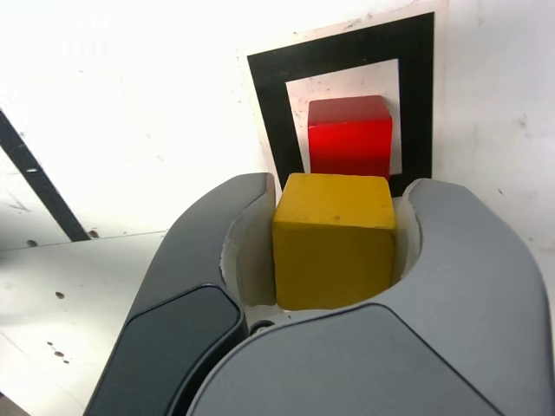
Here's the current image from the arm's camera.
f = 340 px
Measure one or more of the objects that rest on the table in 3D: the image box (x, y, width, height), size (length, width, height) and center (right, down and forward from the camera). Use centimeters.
- red cube: [308, 95, 85, 84], [3.9, 3.1, 4.1], [3.8, -4.1, 18.4] cm

